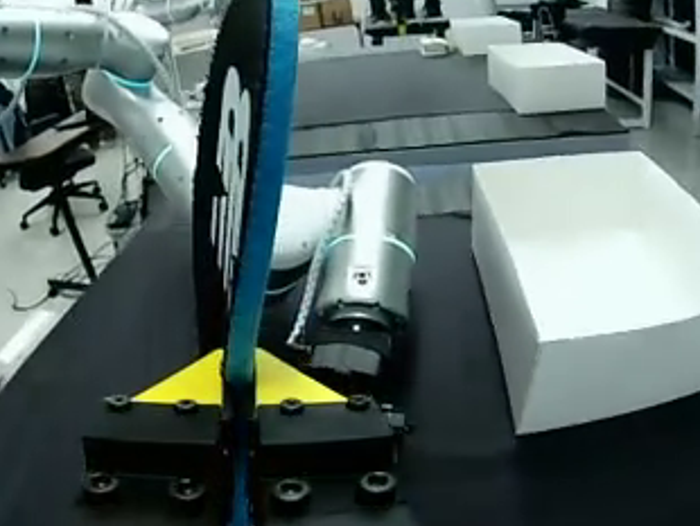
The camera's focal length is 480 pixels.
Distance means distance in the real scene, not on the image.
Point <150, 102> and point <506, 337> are 0.581 metres apart.
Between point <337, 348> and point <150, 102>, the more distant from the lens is point <150, 102>.
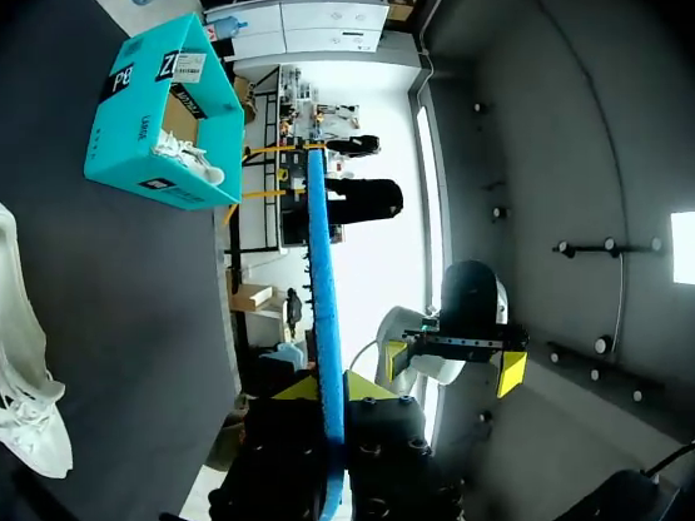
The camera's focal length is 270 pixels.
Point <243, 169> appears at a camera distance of 3.133 metres.
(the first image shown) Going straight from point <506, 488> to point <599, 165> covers 0.490 metres.
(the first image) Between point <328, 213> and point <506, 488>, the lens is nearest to point <506, 488>.
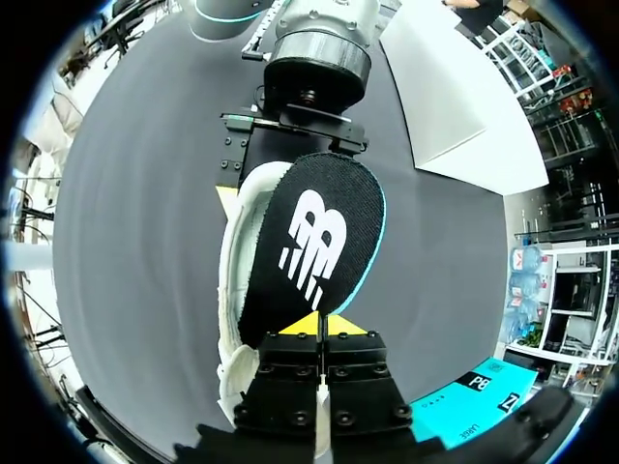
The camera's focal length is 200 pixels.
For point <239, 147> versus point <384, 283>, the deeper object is point <384, 283>.
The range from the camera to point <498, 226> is 0.323 metres.
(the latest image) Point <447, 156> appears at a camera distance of 0.212 metres.
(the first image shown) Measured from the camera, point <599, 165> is 0.661 metres away.
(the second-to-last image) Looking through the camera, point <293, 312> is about 2.826 metres away.
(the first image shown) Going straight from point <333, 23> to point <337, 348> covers 4.145 metres.
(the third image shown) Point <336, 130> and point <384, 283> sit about 0.183 metres from each other.
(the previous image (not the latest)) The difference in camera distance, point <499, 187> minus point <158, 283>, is 2.435 metres.
